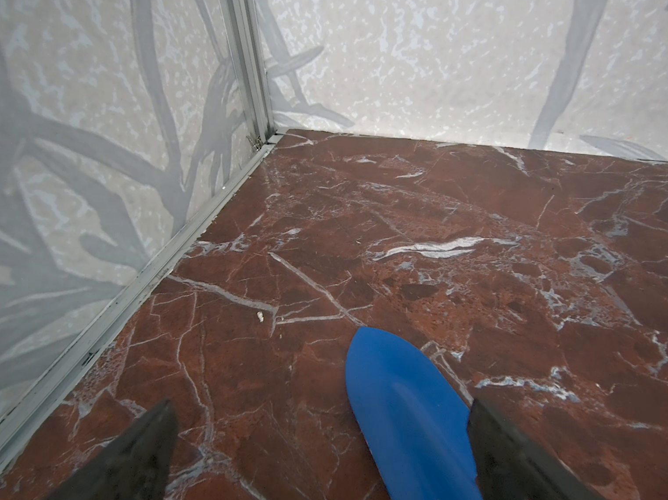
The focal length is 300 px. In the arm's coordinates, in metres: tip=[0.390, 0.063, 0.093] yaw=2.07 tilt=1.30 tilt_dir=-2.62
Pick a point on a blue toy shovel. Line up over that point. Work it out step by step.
Blue toy shovel: at (403, 406)
Where the gripper would land: (328, 485)
Offset right in the image ≈ 0.044 m
Offset up in the image ≈ 0.032 m
Image right, in the arm's axes = (cos(yaw), sin(yaw)) = (cos(2.07), sin(2.07)) = (-0.479, 0.878)
Image up, in the arm's axes = (-sin(yaw), cos(yaw)) = (-0.878, -0.479)
Move = offset right × image right + offset up × image up = 0.044 × (-0.479, 0.878) + 0.032 × (-0.878, -0.479) = (-0.049, 0.023) m
Target = tip + move = (0.390, 0.063) + (-0.049, 0.023) = (0.341, 0.086) m
Distance to move = √((-0.049)² + 0.023²) = 0.054 m
Already lined up (within 0.02 m)? 0.054 ≥ 0.02, so no
